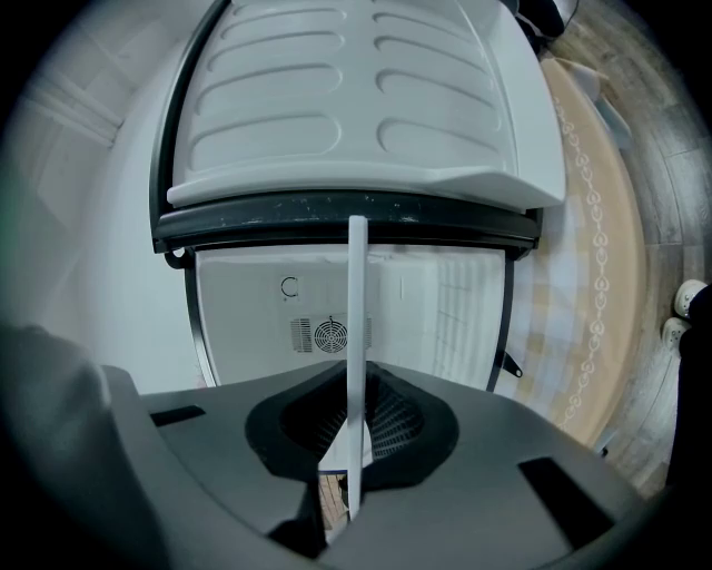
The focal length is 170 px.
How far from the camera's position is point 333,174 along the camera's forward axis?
108 mm

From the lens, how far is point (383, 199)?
0.12 meters

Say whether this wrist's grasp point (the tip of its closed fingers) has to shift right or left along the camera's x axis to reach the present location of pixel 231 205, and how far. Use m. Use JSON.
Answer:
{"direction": "left", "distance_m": 0.094}

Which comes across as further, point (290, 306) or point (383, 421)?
point (290, 306)

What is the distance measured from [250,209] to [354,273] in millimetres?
100

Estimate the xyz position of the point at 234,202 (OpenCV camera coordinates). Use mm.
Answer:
(-100, -65, 110)

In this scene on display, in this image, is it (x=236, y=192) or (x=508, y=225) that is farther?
(x=508, y=225)

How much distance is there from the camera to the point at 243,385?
6.3cm

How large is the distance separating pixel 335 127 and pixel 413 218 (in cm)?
10.3

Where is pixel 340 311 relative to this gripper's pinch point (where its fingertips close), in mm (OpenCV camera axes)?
(-35, 18, 305)

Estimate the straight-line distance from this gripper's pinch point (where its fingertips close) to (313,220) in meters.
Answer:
0.10

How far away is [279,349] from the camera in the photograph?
39.6 centimetres

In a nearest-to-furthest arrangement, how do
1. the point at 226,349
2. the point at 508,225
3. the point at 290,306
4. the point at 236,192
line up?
the point at 236,192, the point at 508,225, the point at 226,349, the point at 290,306

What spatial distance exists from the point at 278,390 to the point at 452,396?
79 millimetres

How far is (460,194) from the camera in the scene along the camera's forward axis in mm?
130

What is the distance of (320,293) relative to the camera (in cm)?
40.3

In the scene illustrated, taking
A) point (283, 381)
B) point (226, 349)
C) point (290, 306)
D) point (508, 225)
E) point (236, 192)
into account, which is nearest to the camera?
point (283, 381)

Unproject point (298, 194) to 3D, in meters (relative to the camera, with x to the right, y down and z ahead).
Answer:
(-0.045, -0.067, 0.116)

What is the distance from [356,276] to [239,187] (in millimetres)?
117

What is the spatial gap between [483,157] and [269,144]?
0.21 meters

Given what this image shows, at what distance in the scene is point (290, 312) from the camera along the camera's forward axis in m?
0.40

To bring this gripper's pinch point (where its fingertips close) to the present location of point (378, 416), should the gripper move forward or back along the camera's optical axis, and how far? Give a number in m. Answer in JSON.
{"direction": "back", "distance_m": 0.024}

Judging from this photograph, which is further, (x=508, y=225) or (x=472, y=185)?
(x=508, y=225)

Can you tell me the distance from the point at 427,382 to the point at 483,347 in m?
0.27

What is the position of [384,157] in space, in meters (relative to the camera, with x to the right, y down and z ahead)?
(0.023, -0.107, 0.124)

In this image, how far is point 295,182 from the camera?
0.361 feet

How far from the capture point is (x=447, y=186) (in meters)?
0.12
